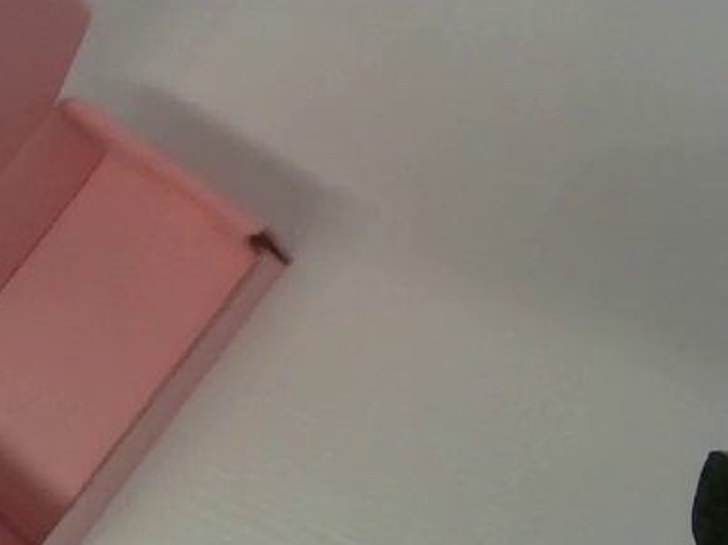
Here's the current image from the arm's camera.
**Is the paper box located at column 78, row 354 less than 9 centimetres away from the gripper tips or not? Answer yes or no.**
No.

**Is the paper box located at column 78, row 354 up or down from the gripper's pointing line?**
Down.

